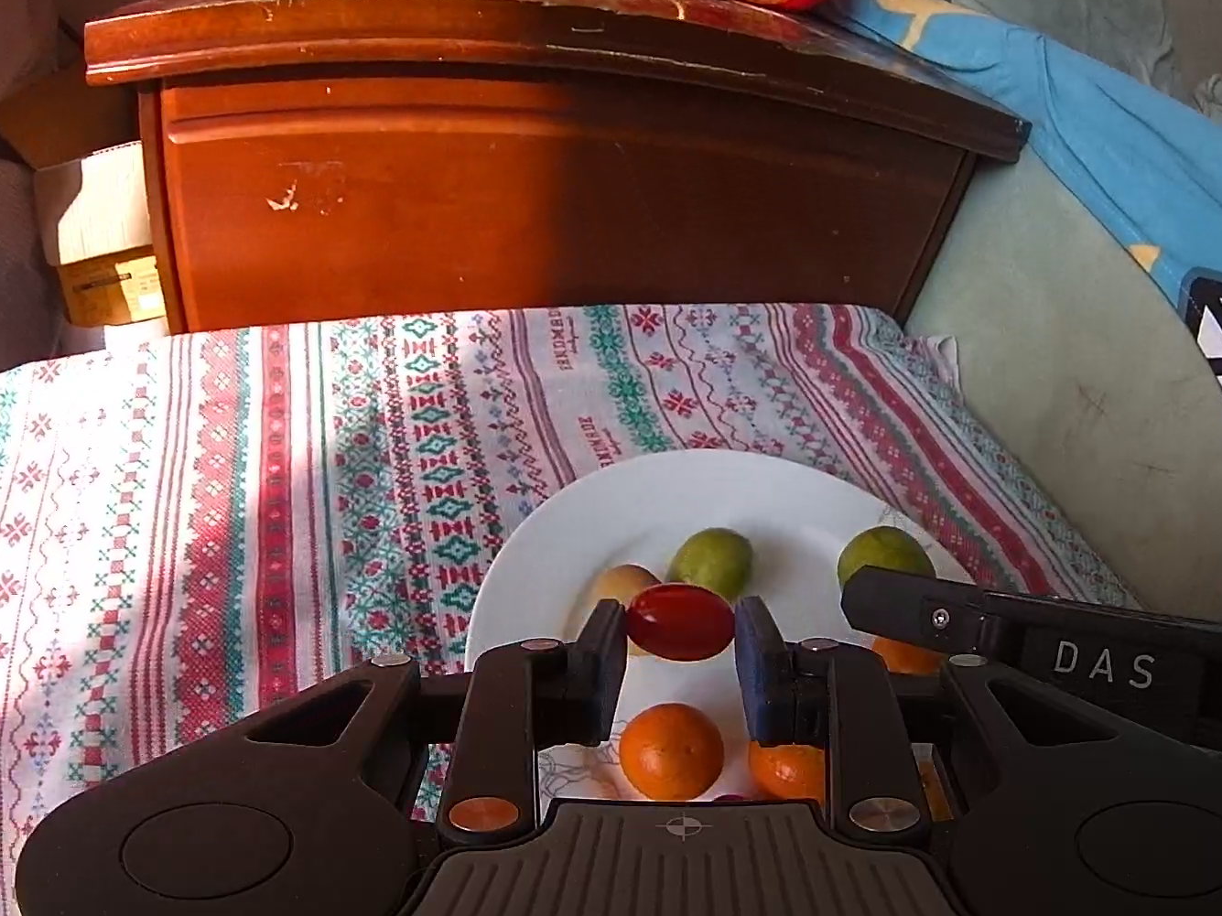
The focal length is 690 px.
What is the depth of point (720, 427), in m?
0.325
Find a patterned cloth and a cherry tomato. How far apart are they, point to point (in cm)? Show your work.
Patterned cloth: pixel (189, 527), depth ≈ 20.7 cm
Cherry tomato: pixel (682, 621), depth ≈ 14.5 cm
Offset in the image plane ≈ 18.7 cm
Depth offset = 20.7 − 14.5 = 6.2 cm
Straight-line distance = √(offset in the image plane² + depth offset²) = √(18.7² + 6.2²) = 19.7 cm
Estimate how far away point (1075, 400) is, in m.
0.338
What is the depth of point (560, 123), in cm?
27.9
